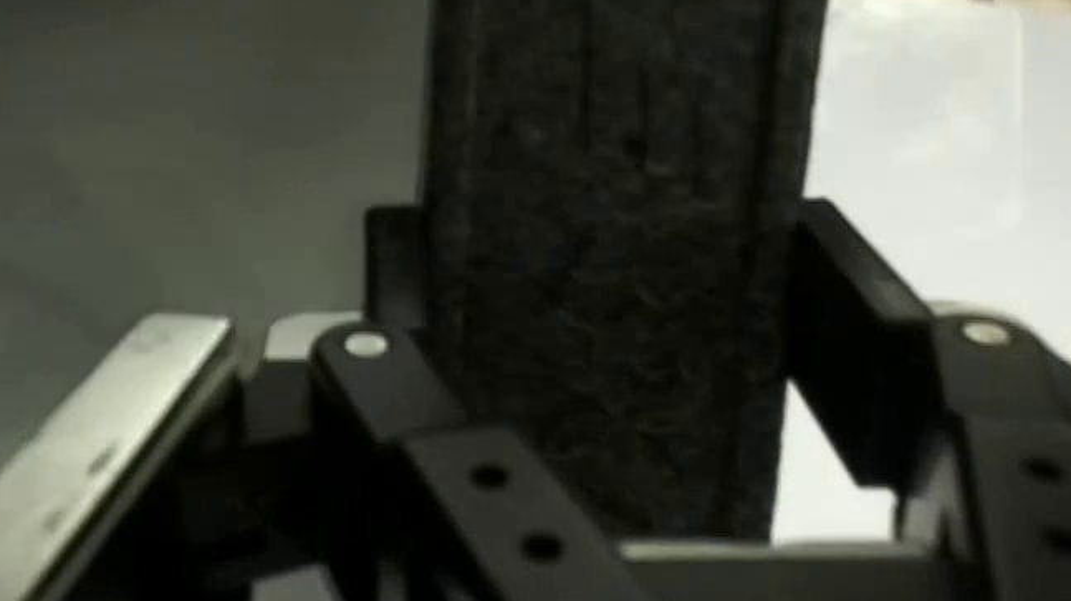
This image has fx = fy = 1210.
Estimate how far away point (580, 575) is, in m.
0.084
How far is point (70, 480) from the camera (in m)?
0.102
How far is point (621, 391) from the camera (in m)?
0.160
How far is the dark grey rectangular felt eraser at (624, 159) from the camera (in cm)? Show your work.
Real size: about 4.9 cm
Endpoints: (424, 137), (804, 180)
Size in the image = sqrt((804 - 424)^2 + (180 - 137)^2) = 382 px
Depth = focal length * real size / size in the image = 1210 * 4.9 / 382 = 15.5 cm
